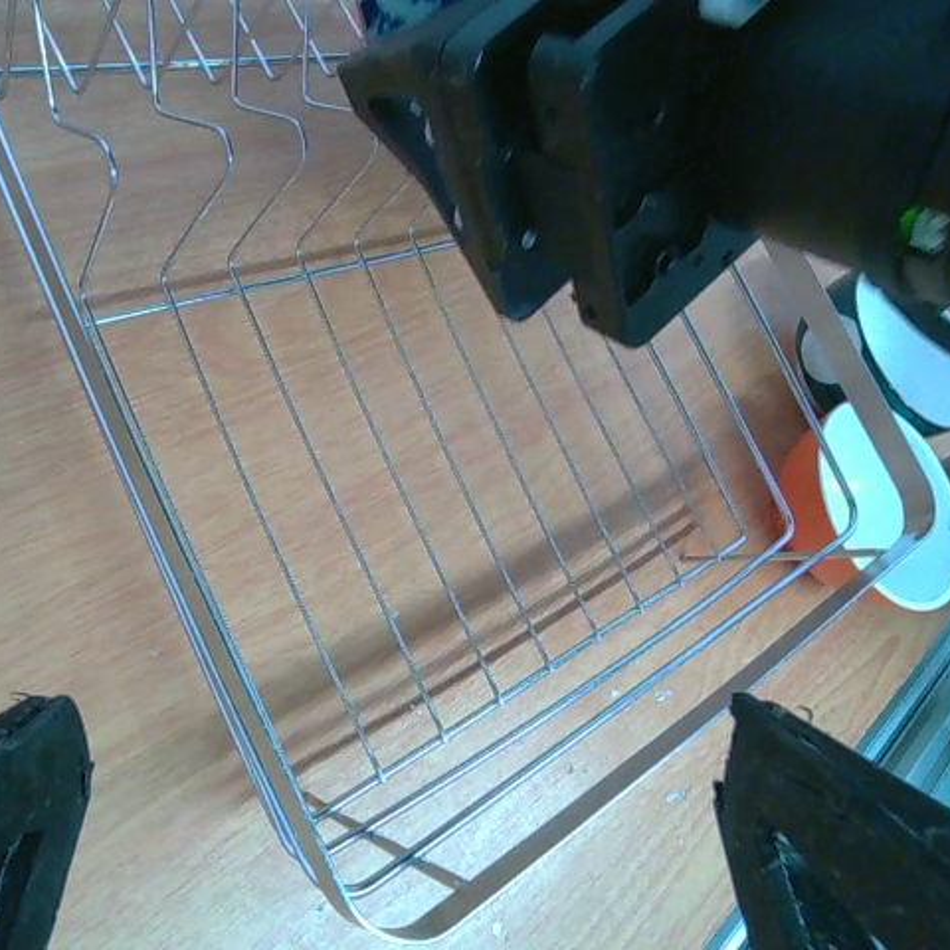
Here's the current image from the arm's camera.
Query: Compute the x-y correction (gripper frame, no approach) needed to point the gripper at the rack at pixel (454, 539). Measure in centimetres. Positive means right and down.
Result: (2.3, 11.0)
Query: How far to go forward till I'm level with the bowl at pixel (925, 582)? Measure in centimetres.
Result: 27.5
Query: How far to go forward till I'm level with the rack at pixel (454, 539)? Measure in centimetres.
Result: 23.1
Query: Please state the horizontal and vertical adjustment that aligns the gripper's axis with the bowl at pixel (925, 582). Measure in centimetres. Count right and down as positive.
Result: (27.8, 16.1)
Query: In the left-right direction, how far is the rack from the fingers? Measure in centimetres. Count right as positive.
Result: 2.3
